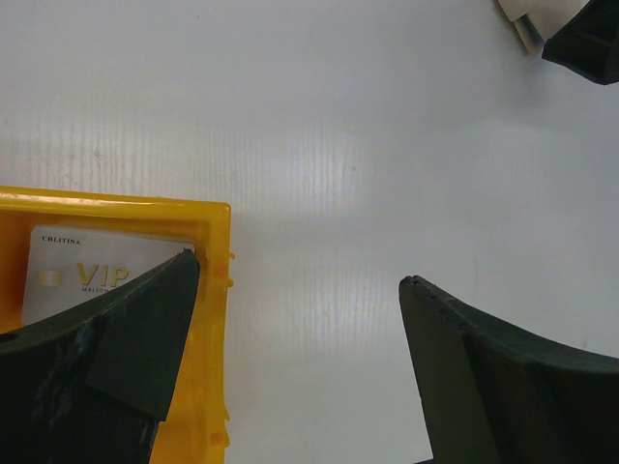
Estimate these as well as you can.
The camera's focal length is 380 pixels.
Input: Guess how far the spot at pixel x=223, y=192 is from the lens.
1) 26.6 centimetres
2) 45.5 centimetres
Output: 1
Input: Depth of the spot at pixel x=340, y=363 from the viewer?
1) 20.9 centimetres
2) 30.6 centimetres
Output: 2
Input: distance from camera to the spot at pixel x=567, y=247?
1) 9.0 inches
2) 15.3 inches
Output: 2
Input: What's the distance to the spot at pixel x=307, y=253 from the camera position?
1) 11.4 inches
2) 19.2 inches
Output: 1
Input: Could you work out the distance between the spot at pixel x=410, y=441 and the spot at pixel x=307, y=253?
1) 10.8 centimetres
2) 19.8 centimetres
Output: 2
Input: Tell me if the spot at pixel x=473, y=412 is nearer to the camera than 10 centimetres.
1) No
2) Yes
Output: 2
